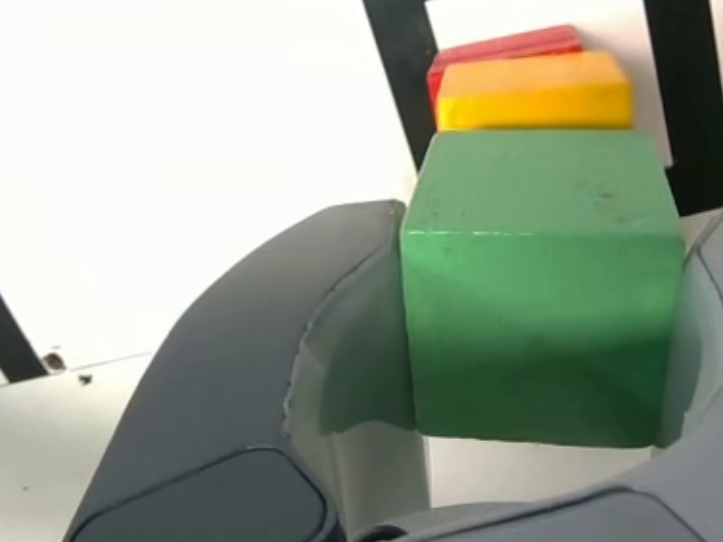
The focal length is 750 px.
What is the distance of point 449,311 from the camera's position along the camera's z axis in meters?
0.105

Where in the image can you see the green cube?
(543, 297)

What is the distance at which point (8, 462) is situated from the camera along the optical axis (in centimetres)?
33.4

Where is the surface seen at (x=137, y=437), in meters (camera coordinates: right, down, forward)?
(-0.024, 0.018, 0.080)

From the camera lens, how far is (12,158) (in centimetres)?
27.0

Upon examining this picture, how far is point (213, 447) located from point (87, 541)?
0.047 ft

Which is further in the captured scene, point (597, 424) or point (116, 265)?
point (116, 265)

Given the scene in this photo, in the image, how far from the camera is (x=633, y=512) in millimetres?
59

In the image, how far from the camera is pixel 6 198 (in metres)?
0.277

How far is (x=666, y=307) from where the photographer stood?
97mm

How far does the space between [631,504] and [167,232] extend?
233 mm

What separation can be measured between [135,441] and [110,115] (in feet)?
0.654

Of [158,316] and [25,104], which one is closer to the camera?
[25,104]

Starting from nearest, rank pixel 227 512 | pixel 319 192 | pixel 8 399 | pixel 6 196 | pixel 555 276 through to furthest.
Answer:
pixel 227 512, pixel 555 276, pixel 319 192, pixel 6 196, pixel 8 399

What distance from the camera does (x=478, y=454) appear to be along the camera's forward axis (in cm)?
29.0

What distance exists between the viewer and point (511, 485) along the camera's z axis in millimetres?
295

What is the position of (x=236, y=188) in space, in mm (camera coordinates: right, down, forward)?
(-42, -28, 260)

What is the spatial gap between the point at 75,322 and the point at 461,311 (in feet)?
0.748
